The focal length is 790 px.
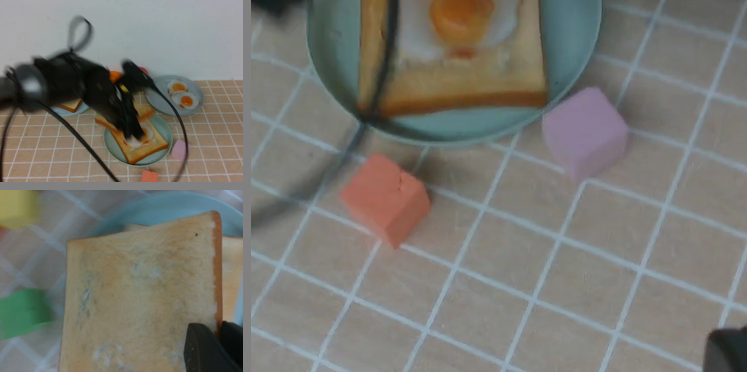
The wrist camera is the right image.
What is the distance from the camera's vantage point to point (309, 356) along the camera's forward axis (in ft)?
1.432

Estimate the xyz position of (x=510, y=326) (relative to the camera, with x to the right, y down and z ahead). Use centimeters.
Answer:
(0.6, 7.7, 43.8)

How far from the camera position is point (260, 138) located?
49.3 centimetres

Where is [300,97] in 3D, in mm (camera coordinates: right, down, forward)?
(-127, -57, 503)

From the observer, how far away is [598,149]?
1.448ft

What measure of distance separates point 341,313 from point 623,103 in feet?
0.686

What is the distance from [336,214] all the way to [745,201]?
23.6 centimetres

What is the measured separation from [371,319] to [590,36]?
0.705 ft

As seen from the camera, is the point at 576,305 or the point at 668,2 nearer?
the point at 576,305

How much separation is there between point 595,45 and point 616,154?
0.265 ft

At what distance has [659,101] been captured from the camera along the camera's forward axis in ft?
1.599

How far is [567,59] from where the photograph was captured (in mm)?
494

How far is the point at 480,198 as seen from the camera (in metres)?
0.469

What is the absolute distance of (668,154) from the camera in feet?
1.552

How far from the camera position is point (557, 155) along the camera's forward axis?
464 mm

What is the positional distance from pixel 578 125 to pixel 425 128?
97 mm

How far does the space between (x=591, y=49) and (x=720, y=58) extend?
0.082 meters

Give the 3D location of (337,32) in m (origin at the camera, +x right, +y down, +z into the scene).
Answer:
(-0.106, -0.101, 0.514)

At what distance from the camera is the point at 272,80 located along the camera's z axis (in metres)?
0.510

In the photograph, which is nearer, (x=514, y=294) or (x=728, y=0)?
(x=514, y=294)

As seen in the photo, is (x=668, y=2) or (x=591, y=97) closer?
(x=591, y=97)
